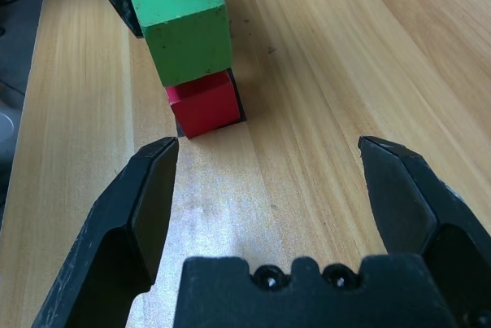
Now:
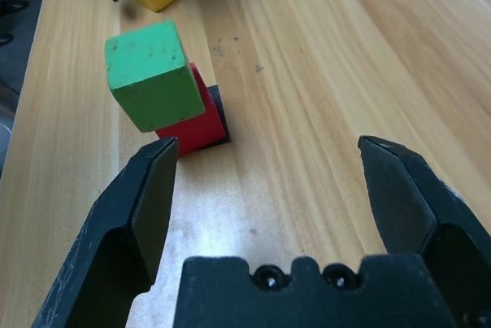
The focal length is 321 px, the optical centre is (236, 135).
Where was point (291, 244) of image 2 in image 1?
[312, 218]
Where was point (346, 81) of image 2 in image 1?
[359, 60]
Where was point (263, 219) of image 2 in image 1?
[283, 194]
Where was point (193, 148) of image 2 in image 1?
[209, 127]
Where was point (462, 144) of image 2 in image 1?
[477, 119]
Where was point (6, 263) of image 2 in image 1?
[24, 243]
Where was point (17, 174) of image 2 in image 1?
[30, 156]
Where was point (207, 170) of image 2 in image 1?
[224, 148]
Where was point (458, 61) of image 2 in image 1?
[470, 39]
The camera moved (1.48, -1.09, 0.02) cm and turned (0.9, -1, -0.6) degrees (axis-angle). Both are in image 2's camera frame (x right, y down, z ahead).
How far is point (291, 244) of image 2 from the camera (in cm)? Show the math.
Match in image 1: (312, 218)
Lens distortion: small
With the camera's turn undone = (312, 218) rotated by (-0.9, 1, 0.6) degrees = (317, 225)
Shift in x = 317 - 291 = 26 px
Pixels from centre = 317 - 236 = 81 px
Depth = (focal length · move right - pixels from centre · move ahead) / shift = (321 · 1.48 - 81 · 0.02) / 26 = (475.08 - 1.62) / 26 = 473.46 / 26 = 18.2 cm
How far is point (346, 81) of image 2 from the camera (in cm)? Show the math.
Match in image 1: (359, 60)
Lens distortion: small
With the camera's turn undone = (359, 60) rotated by (-0.9, 1, 0.6) degrees = (366, 66)
Shift in x = 366 - 346 = 20 px
Pixels from centre = 366 - 236 = 130 px
Depth = (focal length · move right - pixels from centre · move ahead) / shift = (321 · 1.48 - 130 · 0.02) / 20 = (475.08 - 2.6) / 20 = 472.48 / 20 = 23.6 cm
